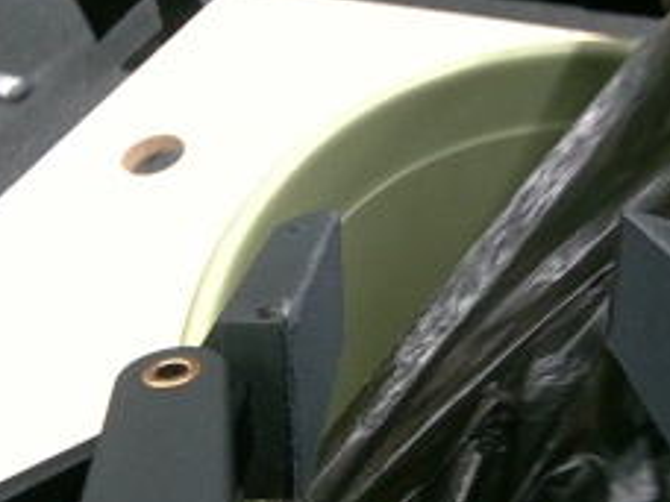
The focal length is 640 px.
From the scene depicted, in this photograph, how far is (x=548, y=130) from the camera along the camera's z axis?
0.733 ft

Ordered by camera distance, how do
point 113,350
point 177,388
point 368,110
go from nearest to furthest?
point 177,388 → point 368,110 → point 113,350

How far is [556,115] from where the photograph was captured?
0.726 ft

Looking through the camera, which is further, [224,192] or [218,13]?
[218,13]

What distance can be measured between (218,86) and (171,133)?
0.212 ft

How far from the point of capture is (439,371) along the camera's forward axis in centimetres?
13.4

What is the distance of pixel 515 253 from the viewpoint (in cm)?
13.9

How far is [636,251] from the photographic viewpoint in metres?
0.088

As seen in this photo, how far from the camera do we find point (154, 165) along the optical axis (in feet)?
1.663

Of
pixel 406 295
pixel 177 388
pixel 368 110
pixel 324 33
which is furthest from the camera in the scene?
pixel 324 33

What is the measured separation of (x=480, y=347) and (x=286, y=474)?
67 mm

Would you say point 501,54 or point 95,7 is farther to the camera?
point 95,7

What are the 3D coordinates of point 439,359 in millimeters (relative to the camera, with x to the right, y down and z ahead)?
(22, 23, 134)

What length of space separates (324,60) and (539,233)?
457 millimetres

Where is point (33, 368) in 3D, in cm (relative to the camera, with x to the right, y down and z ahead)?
(-17.4, 6.8, 40.6)

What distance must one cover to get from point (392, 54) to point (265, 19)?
145 millimetres

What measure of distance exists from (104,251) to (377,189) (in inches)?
11.58

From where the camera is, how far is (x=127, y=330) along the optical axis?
1.349ft

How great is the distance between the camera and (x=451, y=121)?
8.56 inches

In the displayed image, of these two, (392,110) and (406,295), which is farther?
(406,295)

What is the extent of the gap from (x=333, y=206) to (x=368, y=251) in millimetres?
27

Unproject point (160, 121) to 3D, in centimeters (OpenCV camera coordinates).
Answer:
(-14.1, -10.7, 54.2)

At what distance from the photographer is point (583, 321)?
132 mm
